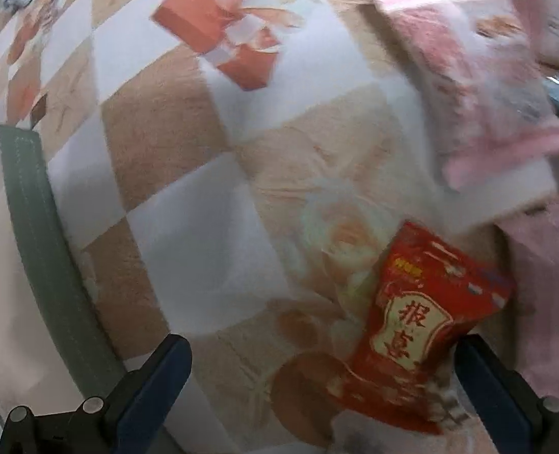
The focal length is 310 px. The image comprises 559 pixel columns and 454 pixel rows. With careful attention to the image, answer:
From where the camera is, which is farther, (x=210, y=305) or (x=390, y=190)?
(x=210, y=305)

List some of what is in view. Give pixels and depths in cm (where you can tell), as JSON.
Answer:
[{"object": "checked tablecloth", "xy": [167, 227], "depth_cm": 22.0}, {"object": "grey-rimmed bin", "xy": [40, 227]}]

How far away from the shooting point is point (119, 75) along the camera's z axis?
23.7 cm

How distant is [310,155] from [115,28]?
25.7 centimetres

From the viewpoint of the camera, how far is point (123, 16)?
0.240m

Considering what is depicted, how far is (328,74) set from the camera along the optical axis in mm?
181

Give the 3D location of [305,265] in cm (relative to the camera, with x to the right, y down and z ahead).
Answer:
(1.6, 2.3, 18.9)

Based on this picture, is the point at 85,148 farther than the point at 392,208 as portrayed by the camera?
Yes

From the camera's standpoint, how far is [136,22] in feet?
0.766

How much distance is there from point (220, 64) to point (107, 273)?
0.631 feet

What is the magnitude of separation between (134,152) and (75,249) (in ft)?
0.385

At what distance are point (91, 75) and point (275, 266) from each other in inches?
10.63

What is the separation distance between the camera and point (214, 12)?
207 mm

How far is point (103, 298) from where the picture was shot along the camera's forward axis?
24.8 centimetres

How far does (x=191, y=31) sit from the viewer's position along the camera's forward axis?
21.3 cm

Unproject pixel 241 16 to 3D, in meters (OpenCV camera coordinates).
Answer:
(-0.034, -0.160, 0.200)

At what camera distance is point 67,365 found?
0.695 ft
